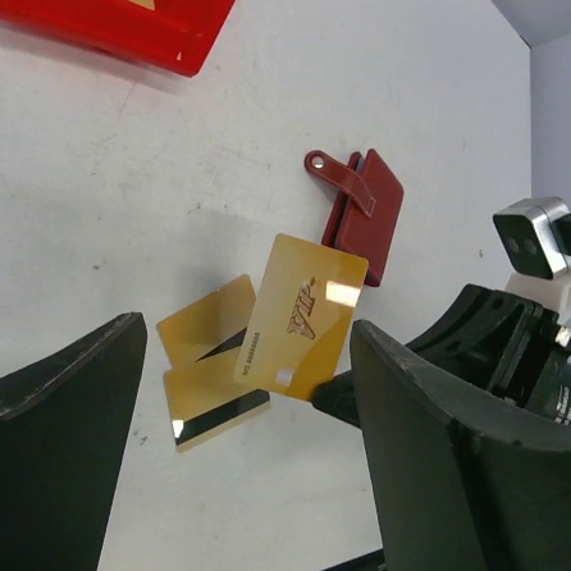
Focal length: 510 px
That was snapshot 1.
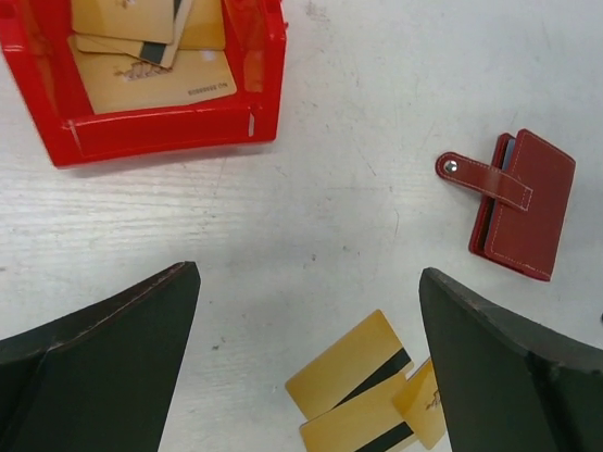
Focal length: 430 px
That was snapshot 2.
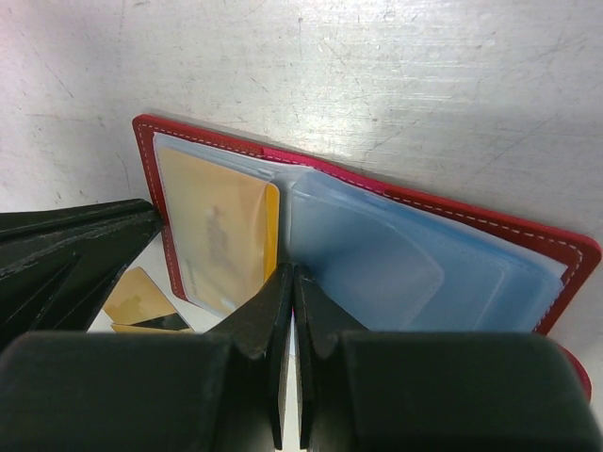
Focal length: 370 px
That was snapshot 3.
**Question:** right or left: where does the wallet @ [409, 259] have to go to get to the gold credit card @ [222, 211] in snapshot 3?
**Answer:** left

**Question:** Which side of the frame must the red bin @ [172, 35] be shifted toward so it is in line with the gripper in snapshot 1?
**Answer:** right

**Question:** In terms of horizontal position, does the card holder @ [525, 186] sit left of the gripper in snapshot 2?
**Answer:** No

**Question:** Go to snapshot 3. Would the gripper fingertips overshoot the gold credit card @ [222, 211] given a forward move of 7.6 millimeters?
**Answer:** No

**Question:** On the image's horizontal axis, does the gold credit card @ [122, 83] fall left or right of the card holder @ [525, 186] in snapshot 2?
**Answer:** left

